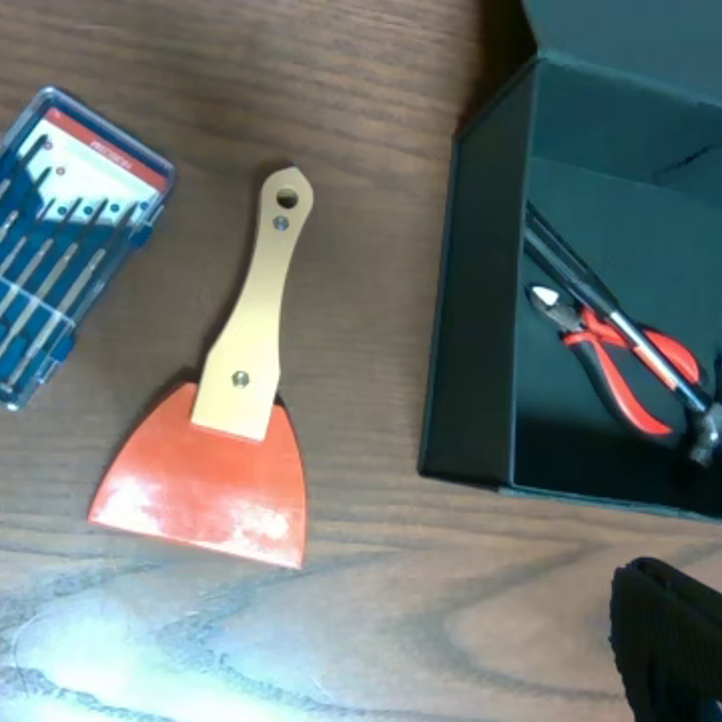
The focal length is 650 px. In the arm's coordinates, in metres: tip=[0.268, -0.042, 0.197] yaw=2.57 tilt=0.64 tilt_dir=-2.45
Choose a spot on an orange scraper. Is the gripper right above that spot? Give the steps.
Orange scraper: at (205, 478)
Spot straight below the gripper: (194, 504)
Error right in the picture ≈ 0.004 m
Error up in the picture ≈ 0.012 m
Picture right, in the arm's axes = (cos(yaw), sin(yaw)) = (cos(2.57), sin(2.57)) = (-0.841, 0.541)
Picture up, in the arm's axes = (-sin(yaw), cos(yaw)) = (-0.541, -0.841)
Move = error right * picture right + error up * picture up = 0.004 * (-0.841, 0.541) + 0.012 * (-0.541, -0.841) = (-0.010, -0.008) m
New position = tip + move = (0.268, -0.042) + (-0.010, -0.008) = (0.258, -0.050) m
Distance to move = sqrt((-0.010)^2 + (-0.008)^2) = 0.013 m
Lined up (within 0.02 m)? 0.013 < 0.02, so yes
